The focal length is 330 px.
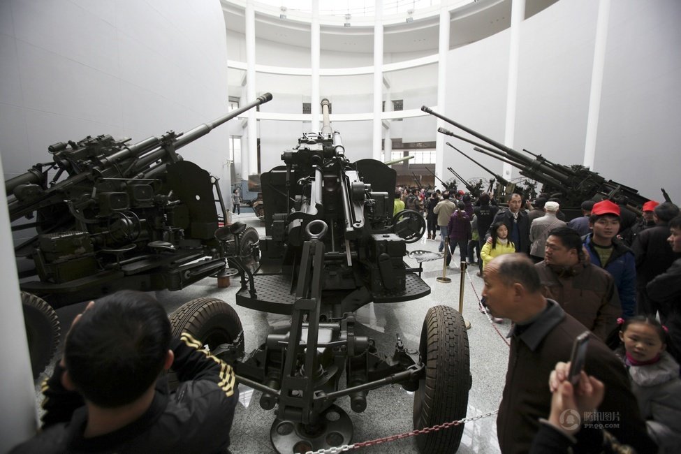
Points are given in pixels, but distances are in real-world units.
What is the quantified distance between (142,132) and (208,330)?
665 cm

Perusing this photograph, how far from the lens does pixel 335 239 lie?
12.6 feet

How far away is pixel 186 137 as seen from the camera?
18.5 ft

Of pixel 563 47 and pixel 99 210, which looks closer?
pixel 99 210

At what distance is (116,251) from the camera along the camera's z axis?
3.95 meters

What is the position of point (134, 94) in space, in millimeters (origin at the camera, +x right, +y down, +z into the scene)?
(-4381, -2814, 7012)

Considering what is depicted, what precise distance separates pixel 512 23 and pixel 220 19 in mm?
13461

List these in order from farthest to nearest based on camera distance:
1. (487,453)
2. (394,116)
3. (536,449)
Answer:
(394,116) > (487,453) > (536,449)

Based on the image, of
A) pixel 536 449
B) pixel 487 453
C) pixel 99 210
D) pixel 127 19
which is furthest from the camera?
pixel 127 19

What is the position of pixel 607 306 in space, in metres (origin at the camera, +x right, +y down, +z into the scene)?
(1.70, 0.51, 2.11)

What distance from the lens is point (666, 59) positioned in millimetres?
7344

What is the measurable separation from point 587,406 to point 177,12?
1113 centimetres

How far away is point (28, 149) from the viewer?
187 inches

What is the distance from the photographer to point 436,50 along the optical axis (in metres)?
25.1

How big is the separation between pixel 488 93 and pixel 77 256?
61.5 ft

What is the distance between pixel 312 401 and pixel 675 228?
2828mm

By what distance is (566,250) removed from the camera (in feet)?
6.78

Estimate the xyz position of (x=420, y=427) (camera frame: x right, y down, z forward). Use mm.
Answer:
(495, 1244, 2051)

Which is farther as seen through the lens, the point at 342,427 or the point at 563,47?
the point at 563,47

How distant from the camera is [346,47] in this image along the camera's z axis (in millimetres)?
25625

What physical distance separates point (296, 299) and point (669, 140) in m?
9.57

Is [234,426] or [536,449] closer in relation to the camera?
[536,449]

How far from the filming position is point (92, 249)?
12.4 ft
